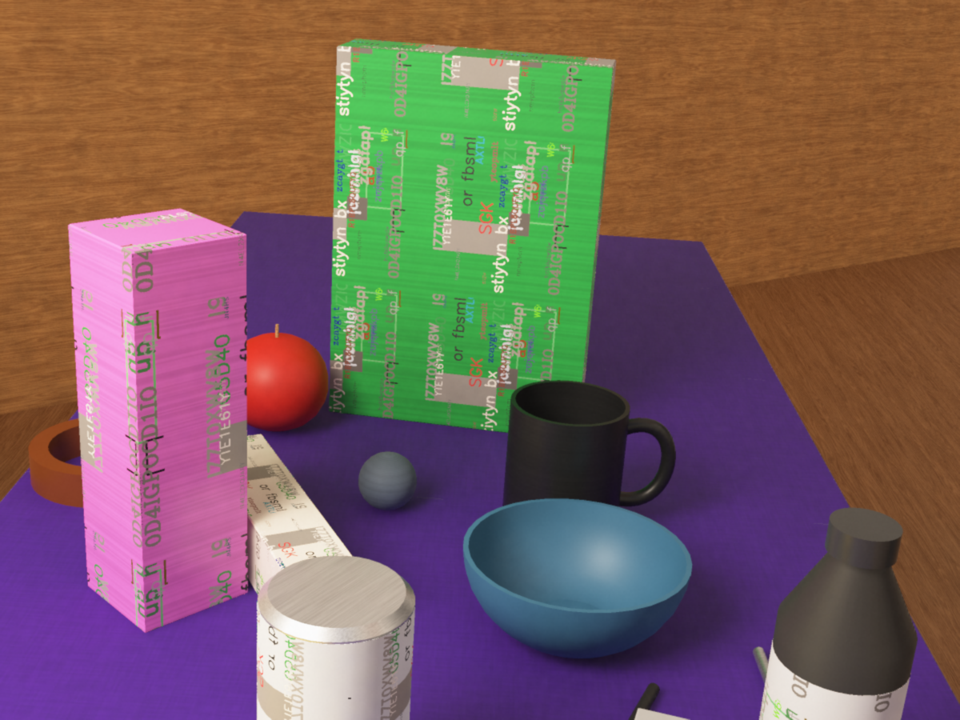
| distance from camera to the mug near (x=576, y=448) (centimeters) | 78.3 |
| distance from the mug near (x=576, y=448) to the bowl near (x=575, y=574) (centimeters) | 7.8 |
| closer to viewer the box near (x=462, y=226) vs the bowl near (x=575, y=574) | bowl |
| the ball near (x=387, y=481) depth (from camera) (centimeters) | 83.3 |
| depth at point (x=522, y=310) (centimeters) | 95.3 |
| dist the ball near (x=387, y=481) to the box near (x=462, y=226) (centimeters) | 21.5 |
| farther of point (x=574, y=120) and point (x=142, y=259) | point (x=574, y=120) |
